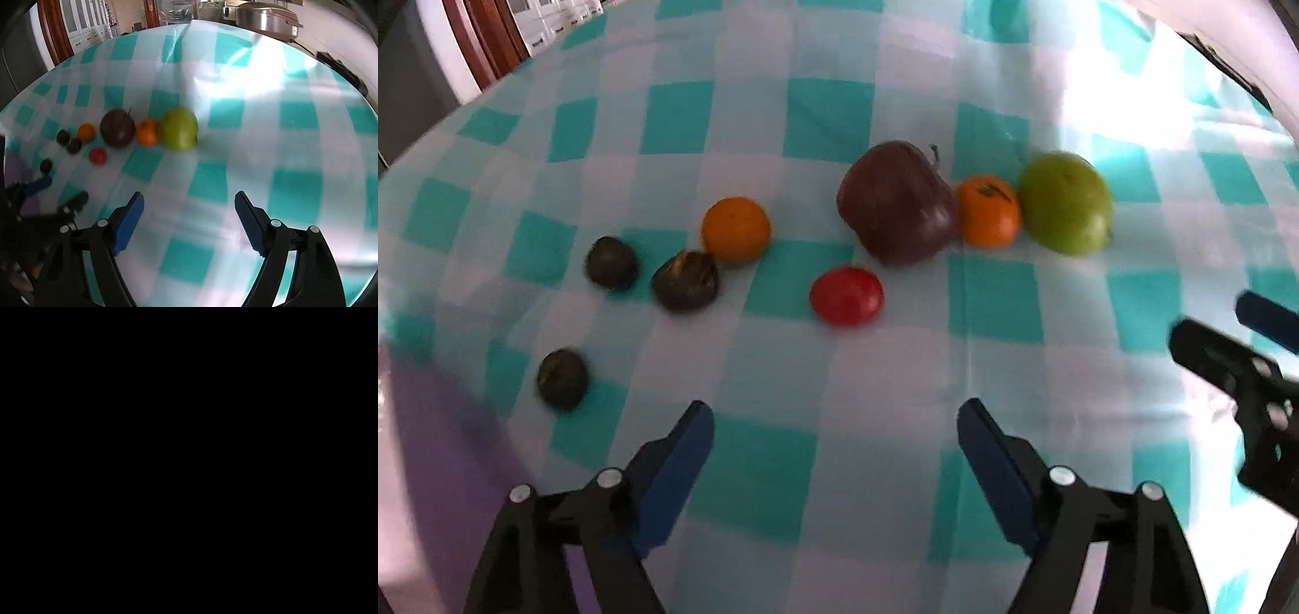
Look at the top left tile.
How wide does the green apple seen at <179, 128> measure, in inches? 2.6in
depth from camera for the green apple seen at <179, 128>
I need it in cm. That's 22.0cm.
